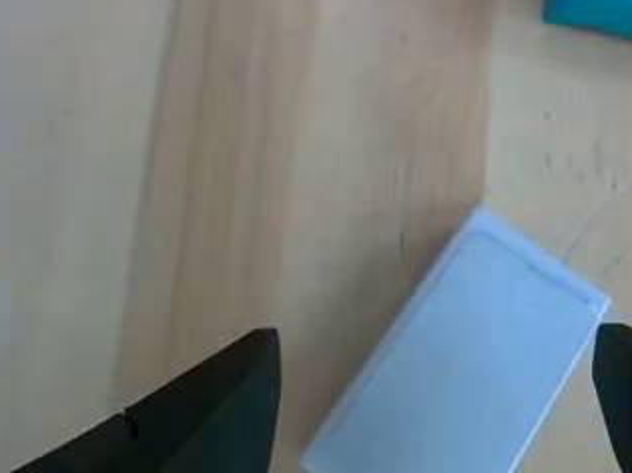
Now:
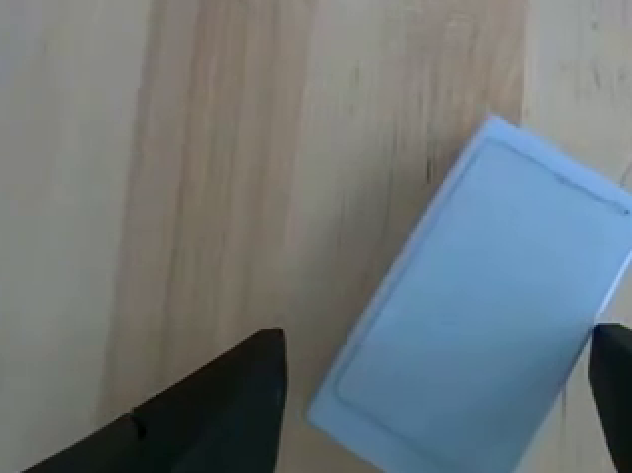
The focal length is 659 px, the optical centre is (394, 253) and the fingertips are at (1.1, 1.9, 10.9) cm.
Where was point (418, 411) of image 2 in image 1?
[401, 460]
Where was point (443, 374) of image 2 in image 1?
[424, 429]
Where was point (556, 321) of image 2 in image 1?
[524, 386]
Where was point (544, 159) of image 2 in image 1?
[518, 247]
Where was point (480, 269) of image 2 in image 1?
[457, 338]
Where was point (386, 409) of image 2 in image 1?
[372, 460]
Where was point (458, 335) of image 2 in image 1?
[438, 396]
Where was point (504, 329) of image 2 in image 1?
[479, 391]
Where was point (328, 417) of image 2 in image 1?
[317, 464]
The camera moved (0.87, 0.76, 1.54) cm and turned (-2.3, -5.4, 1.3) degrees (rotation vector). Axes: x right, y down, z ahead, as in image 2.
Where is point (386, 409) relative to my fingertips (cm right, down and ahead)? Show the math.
Same point in image 1: (372, 460)
Lens distortion: small
Corrected for the turn = (372, 460) rotated by (2.3, 5.4, -1.3) degrees = (438, 431)
Shift in x = 438 − 386 = 52 px
Pixels from centre = 438 − 394 = 44 px
Depth = (focal length × move right − pixels from centre × move ahead) ÷ shift = (659 × 0.87 − 44 × 1.54) ÷ 52 = (573.33 − 67.76) ÷ 52 = 505.57 ÷ 52 = 9.7 cm
Right of the camera = (x − centre x) × depth ÷ focal length = (386 − 394) × 9.7 ÷ 659 = -0.1 cm
Down from the camera = (y − centre y) × depth ÷ focal length = (409 − 253) × 9.7 ÷ 659 = 2.3 cm
From the fingertips = (right, down, depth) − fingertips = (-0.1, 2.3, 9.7) − (1.1, 1.9, 10.9) = (-1.2, 0.4, -1.2) cm
Would the fingertips close on that exact spot? yes
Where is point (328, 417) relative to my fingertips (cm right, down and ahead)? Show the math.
Same point in image 1: (317, 464)
Lens distortion: small
Corrected for the turn = (317, 464) rotated by (2.3, 5.4, -1.3) degrees = (384, 435)
Shift in x = 384 − 328 = 56 px
Pixels from centre = 384 − 394 = -10 px
Depth = (focal length × move right − pixels from centre × move ahead) ÷ shift = (659 × 0.87 − (-10) × 1.54) ÷ 56 = (573.33 − (-15.4)) ÷ 56 = 588.73 ÷ 56 = 10.5 cm
Right of the camera = (x − centre x) × depth ÷ focal length = (328 − 394) × 10.5 ÷ 659 = -1.1 cm
Down from the camera = (y − centre y) × depth ÷ focal length = (417 − 253) × 10.5 ÷ 659 = 2.6 cm
From the fingertips = (right, down, depth) − fingertips = (-1.1, 2.6, 10.5) − (1.1, 1.9, 10.9) = (-2.2, 0.7, -0.4) cm
Would the fingertips close on that exact spot? maybe
